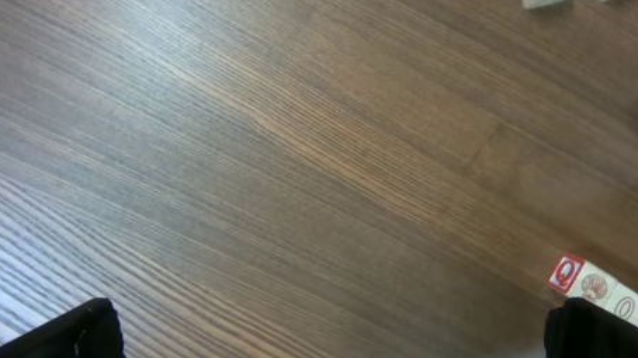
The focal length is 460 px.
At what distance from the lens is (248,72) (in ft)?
1.098

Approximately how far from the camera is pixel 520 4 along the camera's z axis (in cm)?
33.9

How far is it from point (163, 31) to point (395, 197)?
0.685 ft

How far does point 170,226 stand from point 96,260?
0.059 metres

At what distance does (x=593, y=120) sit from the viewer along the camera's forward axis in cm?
34.7

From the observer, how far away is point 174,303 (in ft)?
1.130

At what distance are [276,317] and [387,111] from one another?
17.6 centimetres

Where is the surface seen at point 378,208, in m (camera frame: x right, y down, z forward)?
(0.045, 0.022, 0.345)

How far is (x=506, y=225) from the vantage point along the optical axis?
35.0 centimetres

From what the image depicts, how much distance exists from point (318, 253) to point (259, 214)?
0.174 feet

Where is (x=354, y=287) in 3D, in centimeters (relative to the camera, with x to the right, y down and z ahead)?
(2.7, 8.2, 34.8)

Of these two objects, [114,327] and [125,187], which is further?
[125,187]

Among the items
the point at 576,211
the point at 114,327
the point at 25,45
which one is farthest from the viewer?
the point at 576,211

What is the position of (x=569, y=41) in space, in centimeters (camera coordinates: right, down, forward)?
(19.6, -10.8, 34.2)

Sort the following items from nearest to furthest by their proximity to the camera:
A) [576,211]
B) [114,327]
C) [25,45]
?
1. [114,327]
2. [25,45]
3. [576,211]

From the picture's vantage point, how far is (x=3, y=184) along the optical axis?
13.15 inches

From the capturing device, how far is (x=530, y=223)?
0.350 metres

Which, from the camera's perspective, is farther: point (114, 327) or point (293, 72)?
point (293, 72)

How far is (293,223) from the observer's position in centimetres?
34.3

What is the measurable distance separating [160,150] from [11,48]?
0.126 meters

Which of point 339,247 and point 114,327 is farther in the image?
point 339,247

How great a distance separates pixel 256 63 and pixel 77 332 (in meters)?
0.274

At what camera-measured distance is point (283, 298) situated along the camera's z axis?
347 mm
